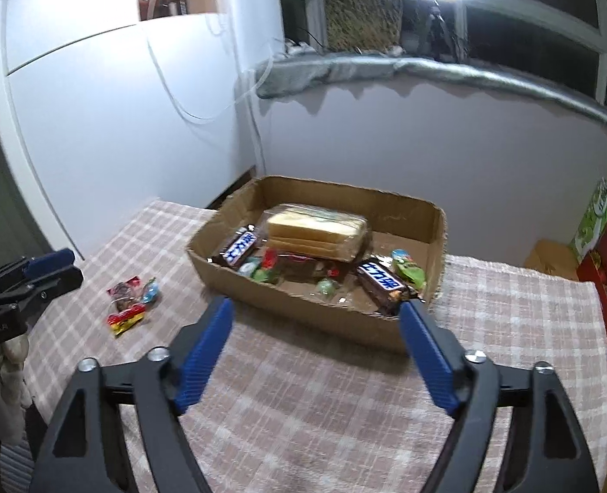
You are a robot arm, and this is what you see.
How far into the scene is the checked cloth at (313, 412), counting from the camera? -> 194 mm
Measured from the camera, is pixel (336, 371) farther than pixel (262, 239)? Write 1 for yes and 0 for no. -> 0
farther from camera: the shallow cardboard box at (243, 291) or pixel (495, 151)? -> pixel (495, 151)
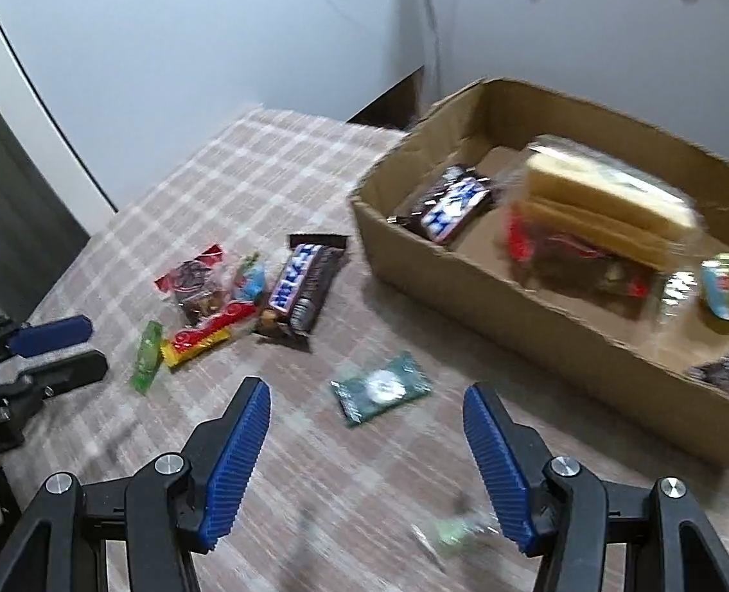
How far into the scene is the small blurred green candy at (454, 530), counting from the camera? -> 152 mm
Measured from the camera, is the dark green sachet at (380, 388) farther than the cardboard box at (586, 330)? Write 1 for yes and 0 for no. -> 1
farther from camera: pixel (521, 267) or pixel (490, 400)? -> pixel (521, 267)
